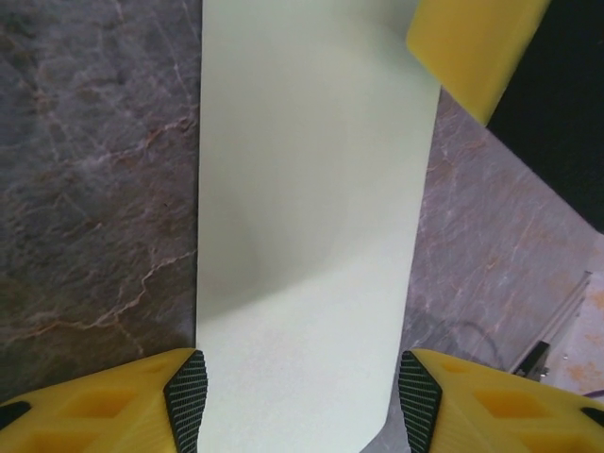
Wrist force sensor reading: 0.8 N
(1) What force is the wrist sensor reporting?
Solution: 0.8 N
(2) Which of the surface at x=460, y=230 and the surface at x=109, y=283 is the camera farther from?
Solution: the surface at x=460, y=230
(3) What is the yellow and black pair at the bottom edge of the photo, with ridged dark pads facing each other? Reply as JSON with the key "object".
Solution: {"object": "gripper fingers"}
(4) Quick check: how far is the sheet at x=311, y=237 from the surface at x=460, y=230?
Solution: about 0.105 m
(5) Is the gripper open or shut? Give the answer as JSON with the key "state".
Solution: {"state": "open"}
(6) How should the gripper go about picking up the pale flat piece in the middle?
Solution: Line the fingers up with its two long edges and close gently so it doesn't bend or slip.
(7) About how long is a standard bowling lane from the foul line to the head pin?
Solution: A bowling lane is 60 feet, or about 18.3 metres, from the foul line to the head pin.
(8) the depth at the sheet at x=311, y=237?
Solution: about 0.111 m
